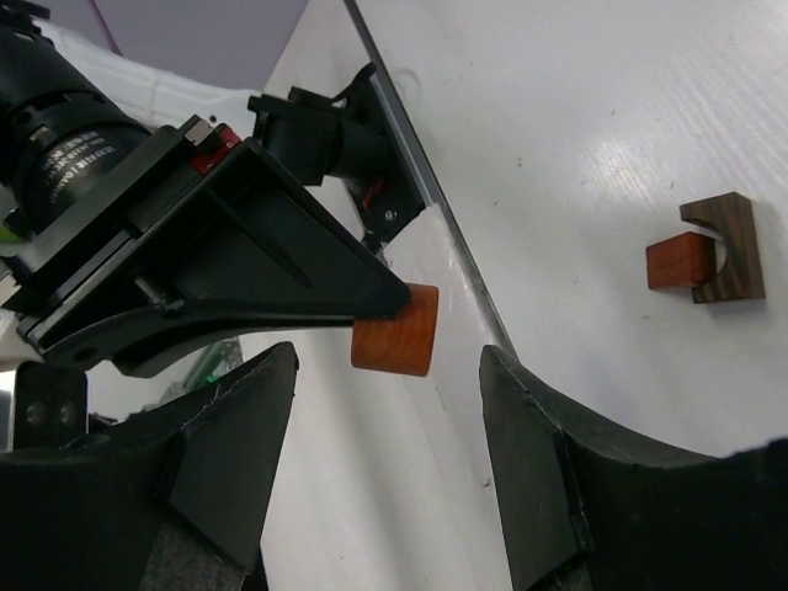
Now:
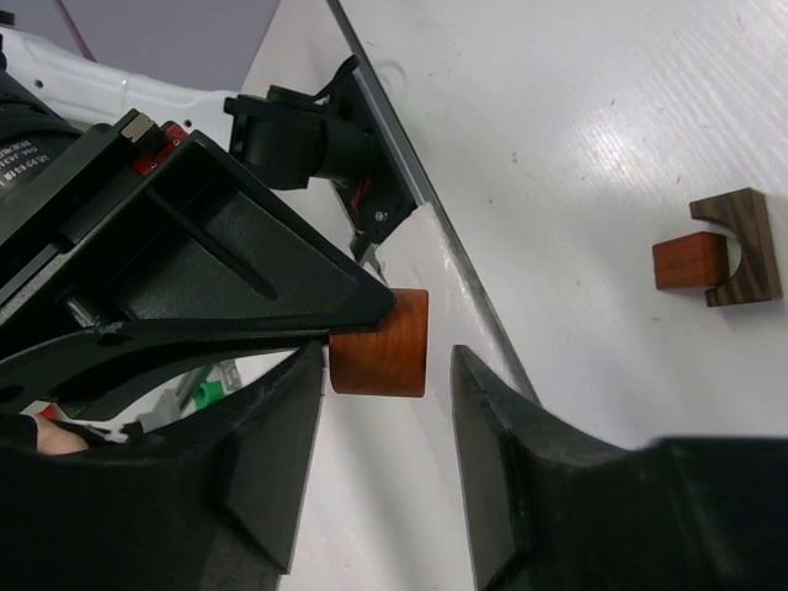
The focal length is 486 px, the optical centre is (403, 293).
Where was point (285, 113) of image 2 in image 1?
[304, 113]
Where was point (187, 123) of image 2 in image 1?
[213, 118]
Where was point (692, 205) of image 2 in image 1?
[682, 207]
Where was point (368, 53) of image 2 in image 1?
[385, 61]
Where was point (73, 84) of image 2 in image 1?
[108, 77]
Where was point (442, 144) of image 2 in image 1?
[452, 149]
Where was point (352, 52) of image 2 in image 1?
[370, 59]
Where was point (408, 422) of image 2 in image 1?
[407, 416]
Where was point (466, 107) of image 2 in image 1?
[476, 114]
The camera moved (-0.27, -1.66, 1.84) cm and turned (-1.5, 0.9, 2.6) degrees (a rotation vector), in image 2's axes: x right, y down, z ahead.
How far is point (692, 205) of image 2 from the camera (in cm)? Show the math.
Same point in image 1: (682, 207)
Lens distortion: small
Corrected for the turn = (682, 207) rotated by (1.5, -0.9, -2.6) degrees = (669, 182)
Disparity in x = 669 - 692 = -23 px
Pixels from centre = 669 - 403 = 266 px
Depth = (focal length × move right - pixels from centre × move ahead) / disparity = (486 × (-0.27) - 266 × 1.84) / (-23) = (-131.22 - 489.44) / (-23) = -620.66 / (-23) = 27.0 cm
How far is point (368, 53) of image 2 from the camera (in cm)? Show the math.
Same point in image 1: (385, 61)
Lens distortion: small
Corrected for the turn = (385, 61) rotated by (1.5, -0.9, -2.6) degrees = (366, 46)
Disparity in y = 46 - 53 = -7 px, too small to triangulate
Depth ≈ 52.7 cm
